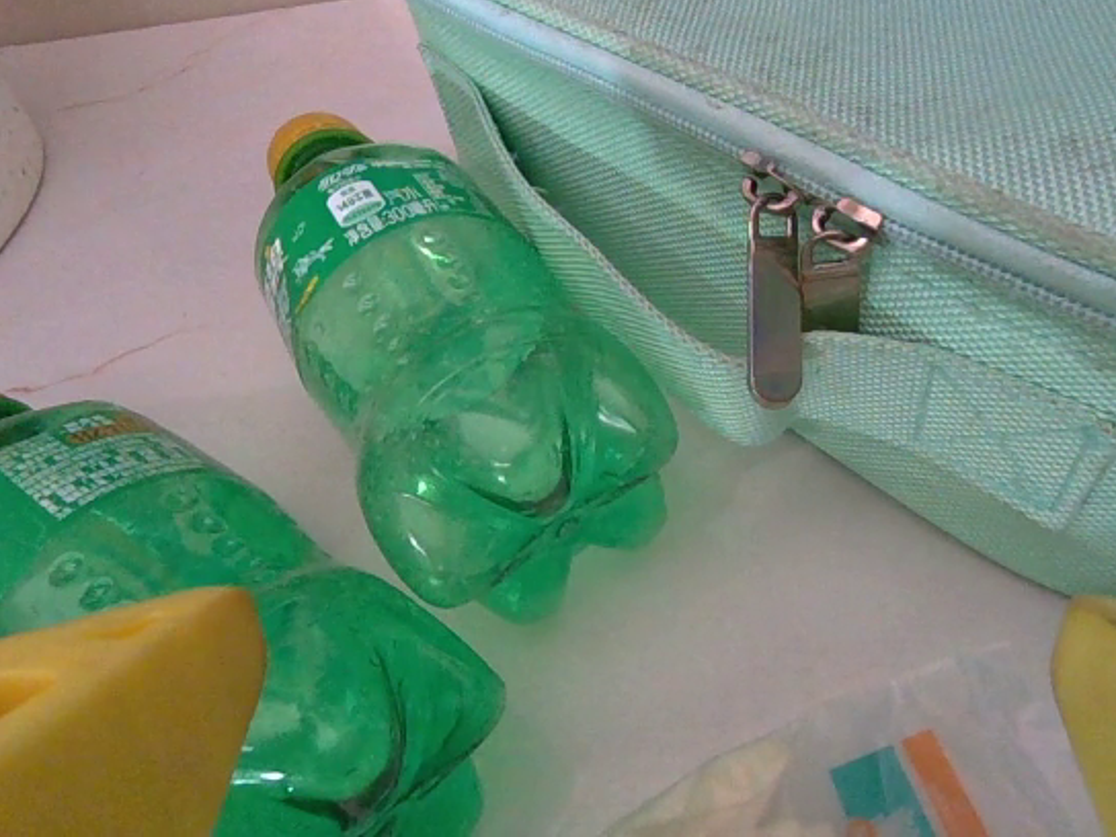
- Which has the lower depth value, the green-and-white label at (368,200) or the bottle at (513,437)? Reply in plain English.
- The bottle is closest.
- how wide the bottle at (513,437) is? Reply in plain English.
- Something like 2.1 in.
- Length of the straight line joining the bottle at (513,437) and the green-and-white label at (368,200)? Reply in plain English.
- Around 2.8 in, point to point.
